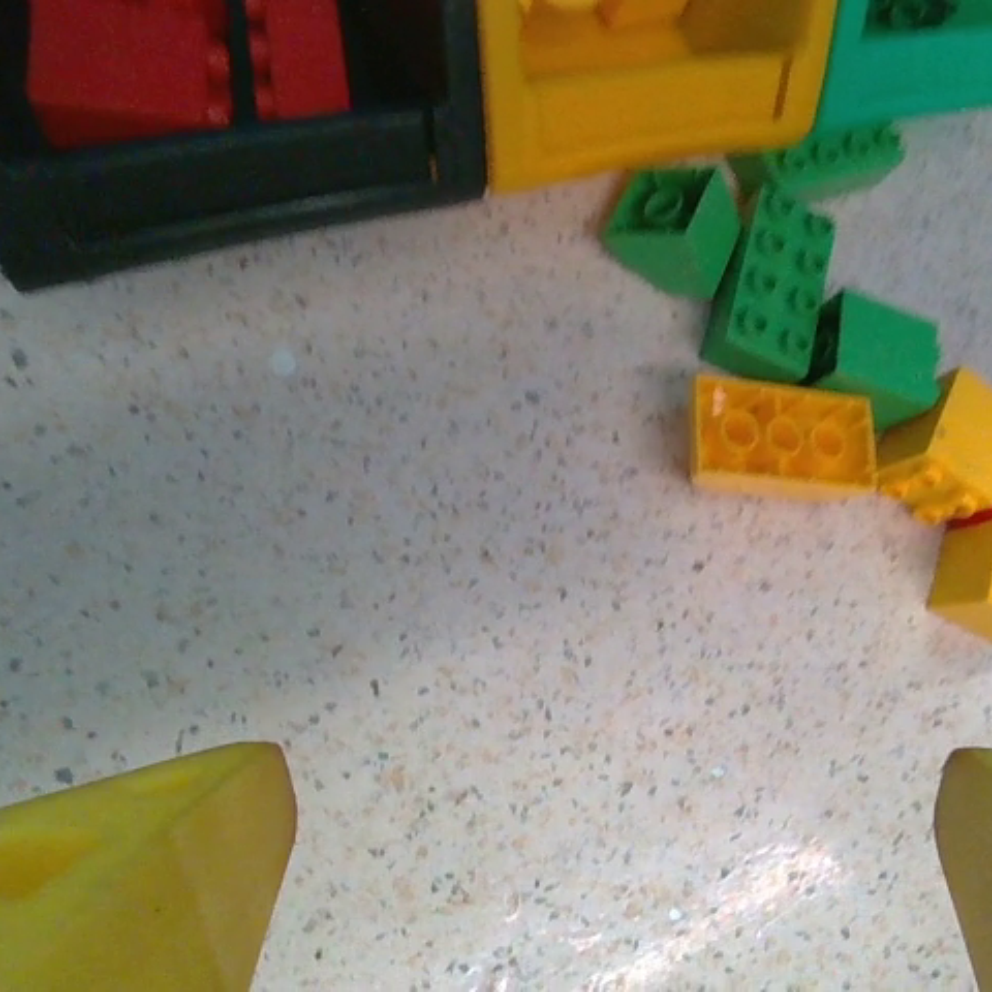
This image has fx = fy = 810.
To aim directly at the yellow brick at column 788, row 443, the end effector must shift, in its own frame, down.
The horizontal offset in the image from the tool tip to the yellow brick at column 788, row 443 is 55mm to the right.
